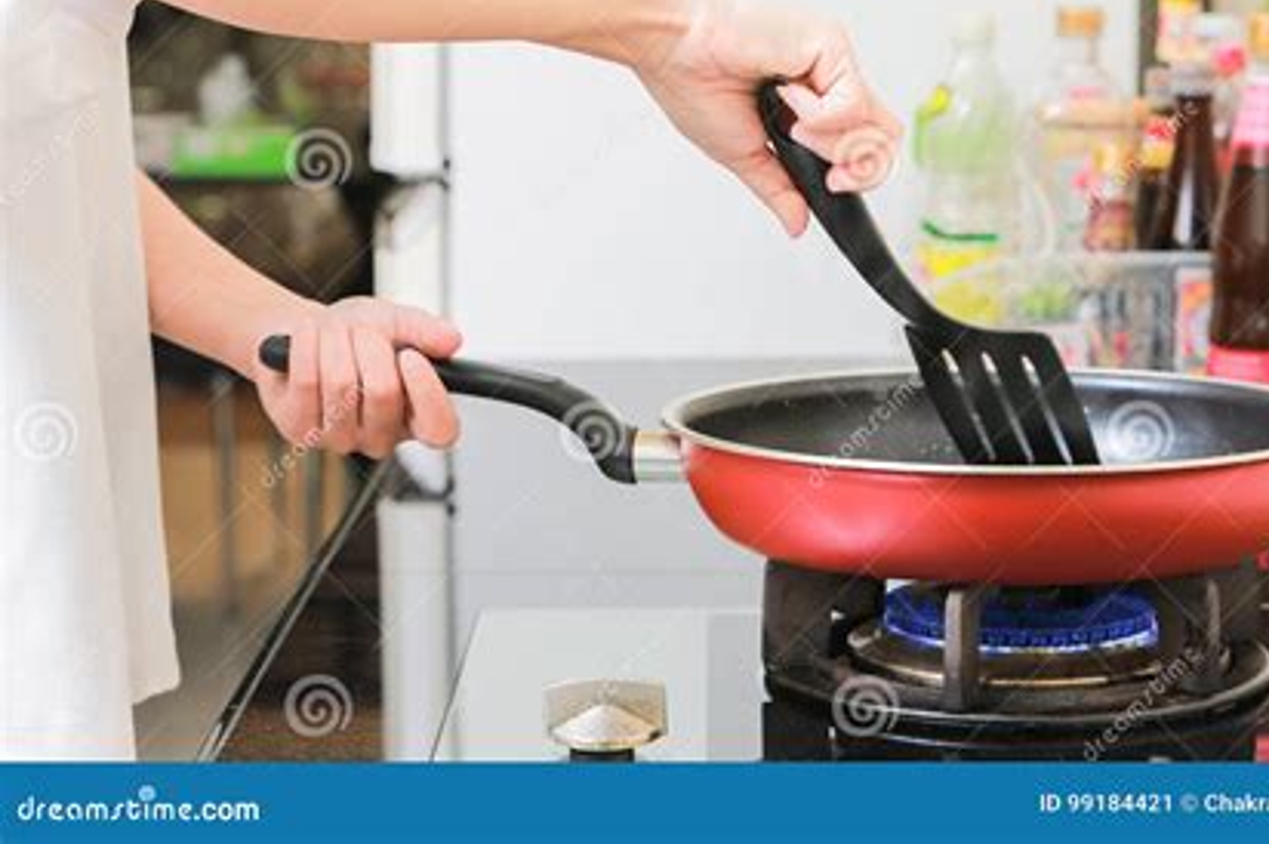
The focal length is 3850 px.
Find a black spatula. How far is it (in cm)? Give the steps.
Position in the image: (950, 352)
Edges: (762, 87), (1064, 463)
Apparent span = √((1064 − 762)² + (463 − 87)²) = 482 px
Real span ≈ 20.8 cm
Depth = focal length × real span / apparent span = 3850 × 20.8 / 482 = 166.1 cm
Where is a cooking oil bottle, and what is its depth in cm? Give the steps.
Position in the image: (968, 177)
Edges: (965, 318), (971, 16)
Apparent span = √((971 − 965)² + (318 − 16)²) = 302 px
Real span ≈ 18.0 cm
Depth = focal length × real span / apparent span = 3850 × 18.0 / 302 = 229.5 cm
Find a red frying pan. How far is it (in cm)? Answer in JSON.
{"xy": [947, 503], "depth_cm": 152.5}
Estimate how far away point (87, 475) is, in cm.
157.5
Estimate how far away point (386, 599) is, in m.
1.765
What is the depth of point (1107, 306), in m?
2.188
